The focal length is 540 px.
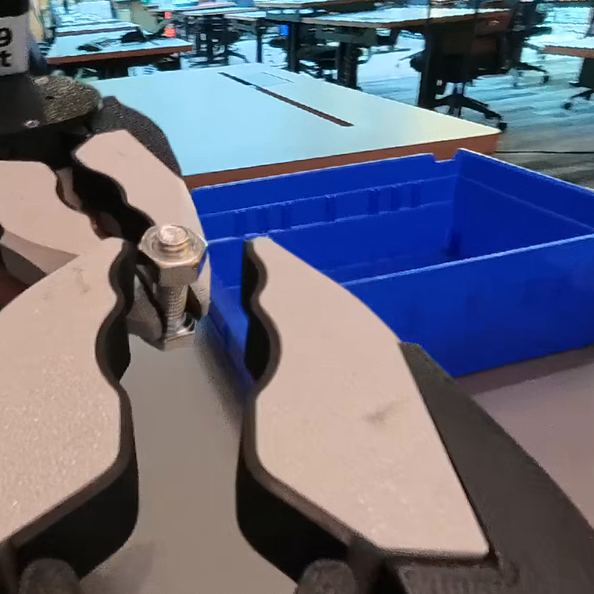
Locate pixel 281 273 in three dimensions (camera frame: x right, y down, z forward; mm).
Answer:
(-5, -5, 113)

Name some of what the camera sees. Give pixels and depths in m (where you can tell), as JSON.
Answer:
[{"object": "blue bin", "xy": [451, 261]}, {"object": "nut", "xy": [171, 247], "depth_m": 0.130}]

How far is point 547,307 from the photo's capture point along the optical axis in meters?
0.414

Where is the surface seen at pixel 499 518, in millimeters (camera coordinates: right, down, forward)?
(23, 27, 74)

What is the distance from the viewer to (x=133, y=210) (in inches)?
6.57

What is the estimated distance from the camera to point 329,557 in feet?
0.228

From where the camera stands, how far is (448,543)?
0.228ft

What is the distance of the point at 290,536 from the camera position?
0.073 m

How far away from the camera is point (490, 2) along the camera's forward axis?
3631 mm

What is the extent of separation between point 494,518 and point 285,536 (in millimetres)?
26

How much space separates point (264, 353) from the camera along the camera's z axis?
98mm

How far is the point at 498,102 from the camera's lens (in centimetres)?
467.8
